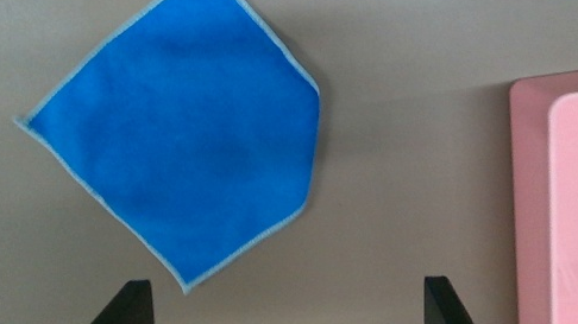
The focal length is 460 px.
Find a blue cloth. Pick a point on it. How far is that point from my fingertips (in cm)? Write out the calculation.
Where the fingertips would meet: at (291, 284), depth ≈ 16.4 cm
Blue cloth: at (184, 121), depth ≈ 42.5 cm
Ahead = object depth − fingertip depth = 42.5 − 16.4 = 26.1 cm
Right of the fingertips ≈ -11.5 cm
Down from the fingertips ≈ -5.5 cm
Total distance = √(ahead² + right² + down²) = √(26.1² + (-11.5)² + (-5.5)²) = 29.0 cm
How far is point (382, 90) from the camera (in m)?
0.41
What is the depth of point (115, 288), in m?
0.48
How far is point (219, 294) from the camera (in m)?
0.47
